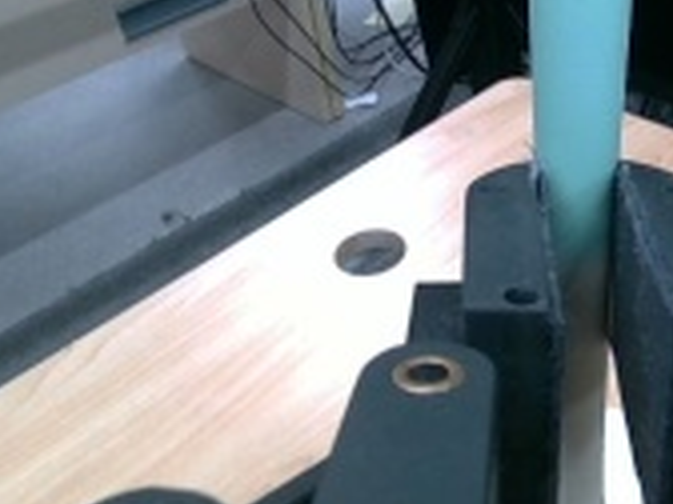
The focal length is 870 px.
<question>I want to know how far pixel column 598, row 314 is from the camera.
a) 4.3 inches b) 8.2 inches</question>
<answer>a</answer>
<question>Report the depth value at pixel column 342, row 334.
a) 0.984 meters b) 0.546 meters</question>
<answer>b</answer>
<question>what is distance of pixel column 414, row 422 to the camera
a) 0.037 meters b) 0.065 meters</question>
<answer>b</answer>
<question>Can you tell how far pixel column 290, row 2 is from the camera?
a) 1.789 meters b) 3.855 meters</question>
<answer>a</answer>
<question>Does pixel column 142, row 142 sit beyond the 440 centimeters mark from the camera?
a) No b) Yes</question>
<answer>a</answer>
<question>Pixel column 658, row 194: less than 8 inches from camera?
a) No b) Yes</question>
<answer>b</answer>
